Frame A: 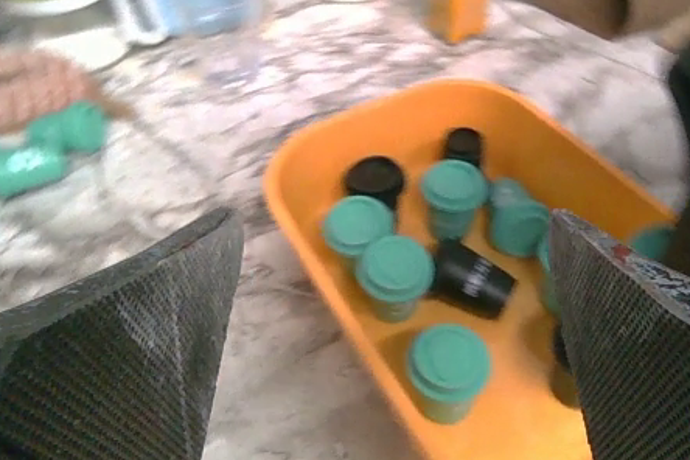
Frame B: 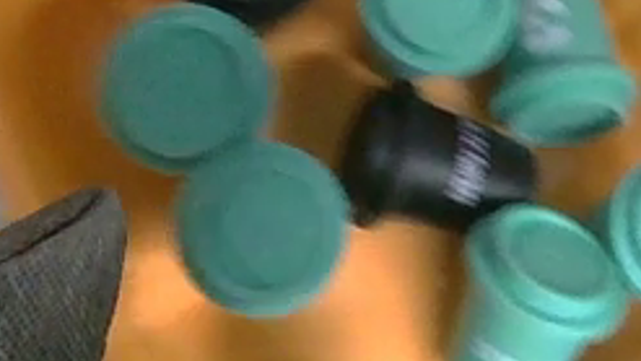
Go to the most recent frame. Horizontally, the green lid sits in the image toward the left.
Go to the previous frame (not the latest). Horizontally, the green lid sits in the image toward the right.
